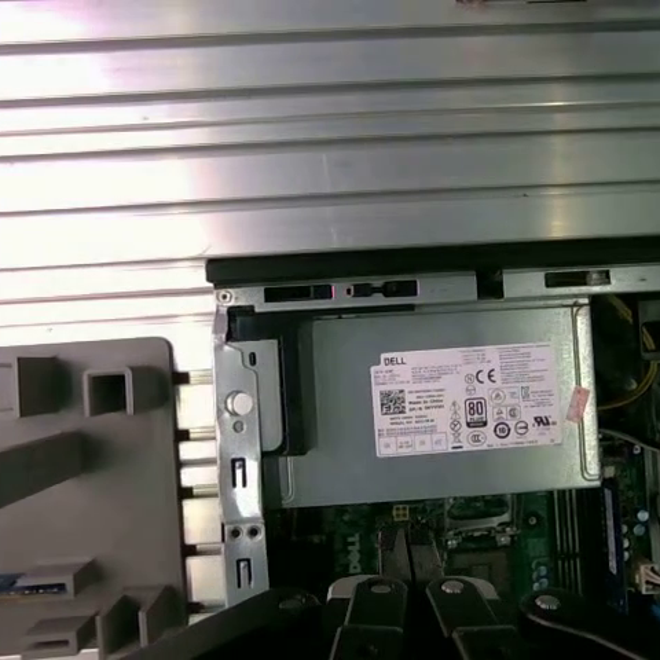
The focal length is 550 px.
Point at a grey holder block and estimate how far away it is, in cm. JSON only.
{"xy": [132, 391], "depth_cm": 33.3}
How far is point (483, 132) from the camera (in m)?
0.392
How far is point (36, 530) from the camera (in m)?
0.366
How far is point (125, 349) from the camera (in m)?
0.372
